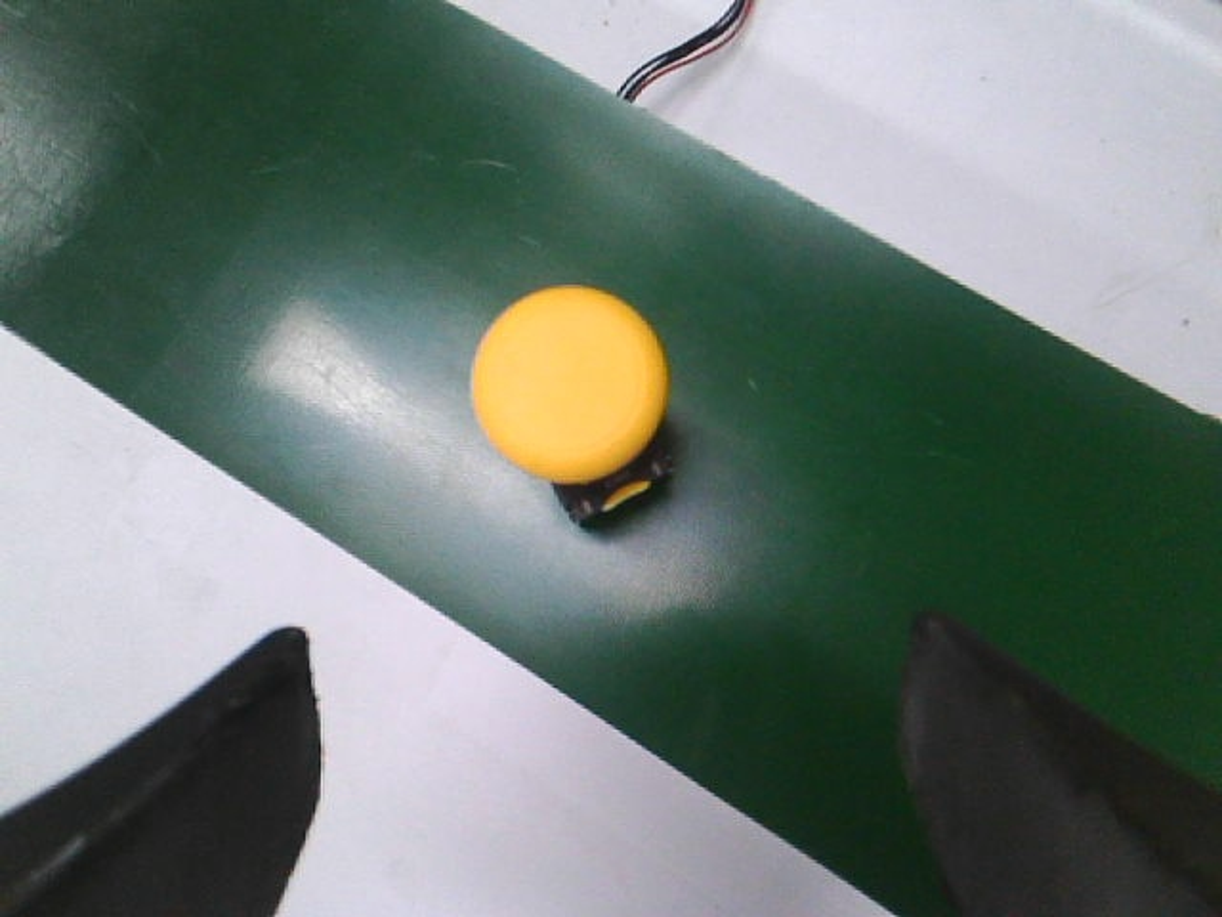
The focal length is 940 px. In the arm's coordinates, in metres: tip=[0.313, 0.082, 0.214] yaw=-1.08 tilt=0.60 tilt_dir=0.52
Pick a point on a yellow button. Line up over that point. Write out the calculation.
Yellow button: at (569, 381)
Going straight down, the gripper lands at: (639, 682)
Gap right in the picture ≈ -0.010 m
Gap up in the picture ≈ 0.055 m
Picture right, in the arm's axes = (cos(yaw), sin(yaw)) = (cos(-1.08), sin(-1.08)) = (0.471, -0.882)
Picture up, in the arm's axes = (-sin(yaw), cos(yaw)) = (0.882, 0.471)
Move = gap right × picture right + gap up × picture up = -0.010 × (0.471, -0.882) + 0.055 × (0.882, 0.471) = (0.044, 0.035) m
New position = tip + move = (0.313, 0.082) + (0.044, 0.035) = (0.357, 0.117) m
Distance to move = √(0.044² + 0.035²) = 0.056 m
Lined up before moving (within 0.02 m)? 0.056 ≥ 0.02, so no
